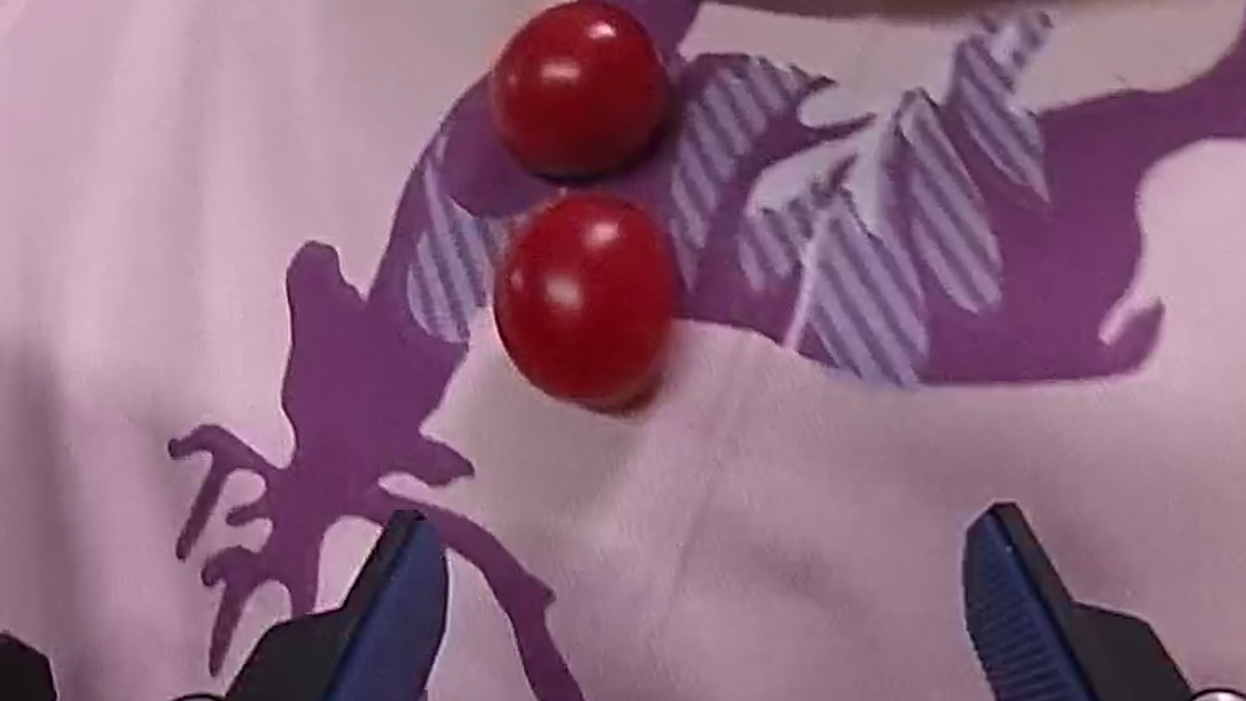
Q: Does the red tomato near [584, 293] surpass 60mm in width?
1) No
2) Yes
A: 1
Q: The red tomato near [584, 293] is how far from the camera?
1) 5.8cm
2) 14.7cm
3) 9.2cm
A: 2
